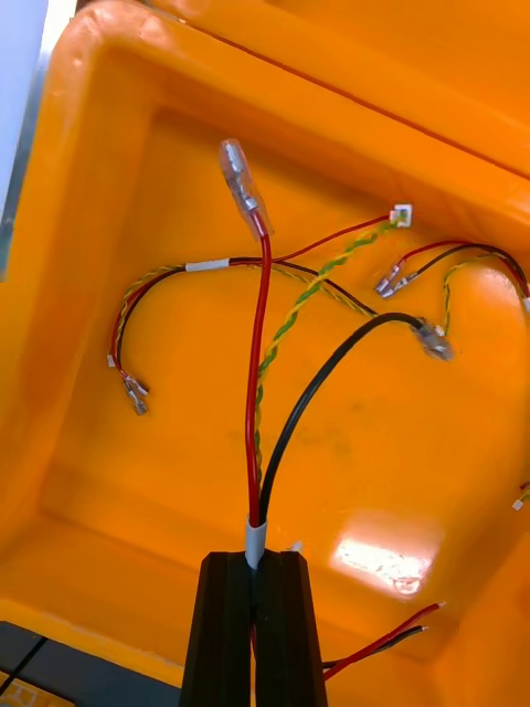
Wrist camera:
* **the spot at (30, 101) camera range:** 8.8 inches
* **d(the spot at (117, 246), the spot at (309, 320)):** 4.5 inches
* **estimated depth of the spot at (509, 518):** 10.7 inches
